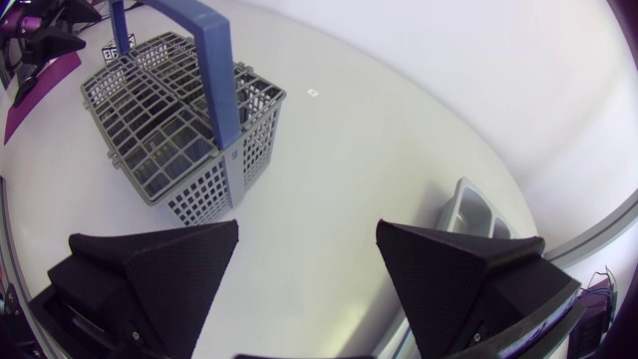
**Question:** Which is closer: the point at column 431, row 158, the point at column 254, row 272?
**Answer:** The point at column 254, row 272 is closer to the camera.

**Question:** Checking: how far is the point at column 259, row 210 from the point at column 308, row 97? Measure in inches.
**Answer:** approx 8.7 inches

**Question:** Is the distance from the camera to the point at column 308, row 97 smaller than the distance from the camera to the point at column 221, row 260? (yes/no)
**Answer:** No

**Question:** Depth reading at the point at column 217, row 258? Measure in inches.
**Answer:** Depth: 3.0 inches.

